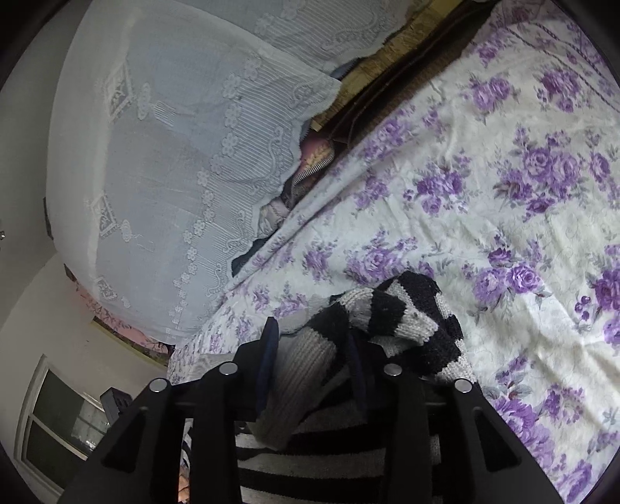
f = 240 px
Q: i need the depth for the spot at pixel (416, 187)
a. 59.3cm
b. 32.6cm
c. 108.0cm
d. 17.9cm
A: d. 17.9cm
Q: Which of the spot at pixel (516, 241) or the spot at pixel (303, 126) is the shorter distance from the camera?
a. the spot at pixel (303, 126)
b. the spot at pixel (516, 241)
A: b. the spot at pixel (516, 241)
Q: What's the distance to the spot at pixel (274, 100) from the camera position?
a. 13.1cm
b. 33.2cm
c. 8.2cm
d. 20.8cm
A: b. 33.2cm
